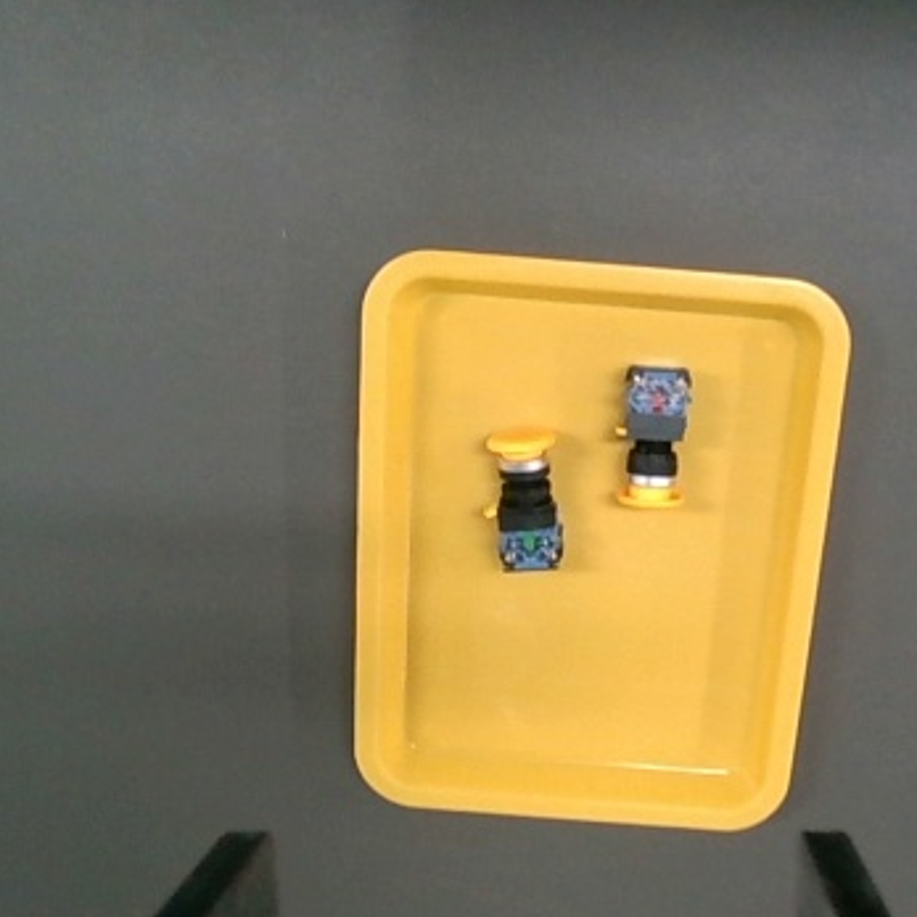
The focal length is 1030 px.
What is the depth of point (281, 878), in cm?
67.6
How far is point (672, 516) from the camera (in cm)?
60.7
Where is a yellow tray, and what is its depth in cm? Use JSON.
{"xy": [405, 677], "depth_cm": 63.4}
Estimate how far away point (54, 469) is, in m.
0.610
